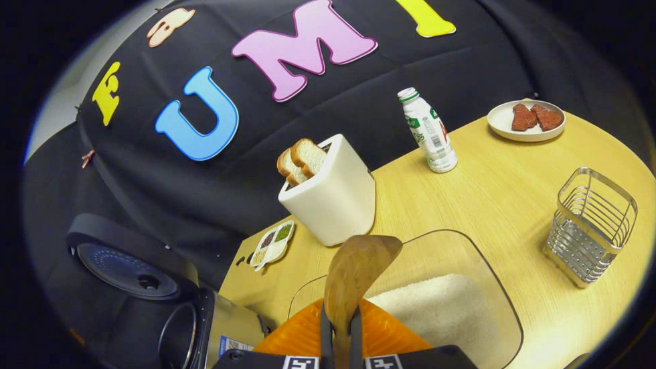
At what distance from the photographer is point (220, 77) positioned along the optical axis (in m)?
0.534

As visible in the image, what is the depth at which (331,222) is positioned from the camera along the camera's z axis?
1.232 feet

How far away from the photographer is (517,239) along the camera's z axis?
19.2cm

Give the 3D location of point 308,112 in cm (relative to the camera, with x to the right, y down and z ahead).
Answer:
(-5.8, -24.3, 60.3)

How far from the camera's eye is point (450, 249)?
0.852 ft

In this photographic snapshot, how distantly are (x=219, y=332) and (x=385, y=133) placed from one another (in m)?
0.669

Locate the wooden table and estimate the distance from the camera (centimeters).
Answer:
(512, 185), 26.4 centimeters

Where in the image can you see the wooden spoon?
(357, 272)

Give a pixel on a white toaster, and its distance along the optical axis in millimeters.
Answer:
[335, 195], 348 millimeters

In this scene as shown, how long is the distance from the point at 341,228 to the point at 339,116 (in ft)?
1.288

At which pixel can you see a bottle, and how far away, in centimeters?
(428,132), 35.6 centimeters

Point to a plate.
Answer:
(522, 132)

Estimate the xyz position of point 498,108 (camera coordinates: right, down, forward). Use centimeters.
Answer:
(44.5, -24.7, 39.8)

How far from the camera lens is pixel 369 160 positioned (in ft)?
2.206

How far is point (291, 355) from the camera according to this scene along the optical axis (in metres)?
0.061

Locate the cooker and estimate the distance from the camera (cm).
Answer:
(214, 342), 15.8 cm

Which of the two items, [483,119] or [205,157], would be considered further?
[205,157]

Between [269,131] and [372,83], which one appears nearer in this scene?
[372,83]

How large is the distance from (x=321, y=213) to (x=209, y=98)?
57.1 centimetres

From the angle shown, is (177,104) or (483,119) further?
(177,104)

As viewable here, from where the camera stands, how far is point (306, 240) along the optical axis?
49.7 cm

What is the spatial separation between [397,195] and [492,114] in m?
0.362

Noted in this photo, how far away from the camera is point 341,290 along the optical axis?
0.312ft
